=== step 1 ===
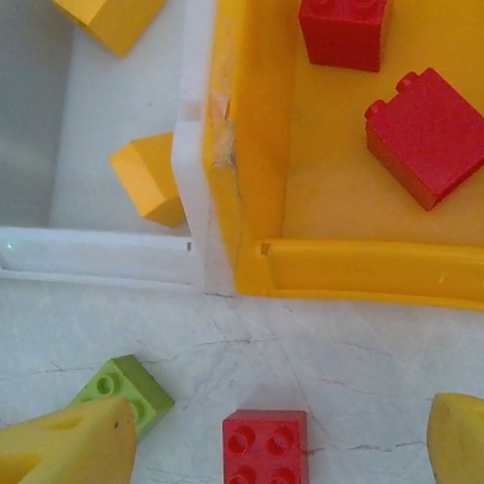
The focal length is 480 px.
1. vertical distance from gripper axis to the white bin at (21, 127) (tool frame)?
0.8 in up.
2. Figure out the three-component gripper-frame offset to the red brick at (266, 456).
0.1 in left, 3.5 in down, 2.5 in forward.
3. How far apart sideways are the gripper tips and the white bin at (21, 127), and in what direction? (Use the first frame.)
4.6 in left.
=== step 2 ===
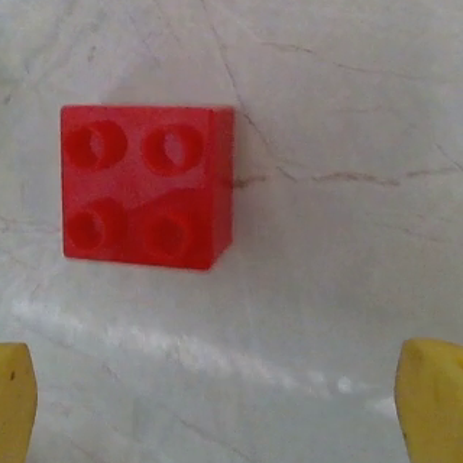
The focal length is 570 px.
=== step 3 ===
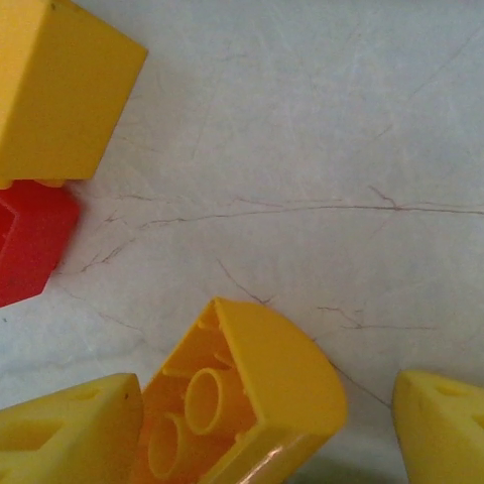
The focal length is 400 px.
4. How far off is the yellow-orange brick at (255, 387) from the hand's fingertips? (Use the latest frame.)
1.0 in.
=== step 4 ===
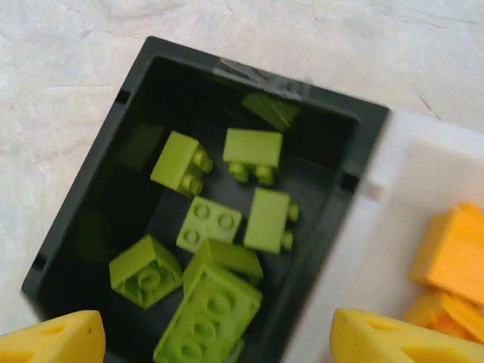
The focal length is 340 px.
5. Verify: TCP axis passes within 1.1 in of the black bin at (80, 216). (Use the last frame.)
No.
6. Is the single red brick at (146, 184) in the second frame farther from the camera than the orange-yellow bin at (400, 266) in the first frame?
No.
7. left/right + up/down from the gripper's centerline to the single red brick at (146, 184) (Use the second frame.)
0.5 in left, 0.8 in up.
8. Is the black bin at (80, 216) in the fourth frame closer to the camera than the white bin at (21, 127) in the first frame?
Yes.
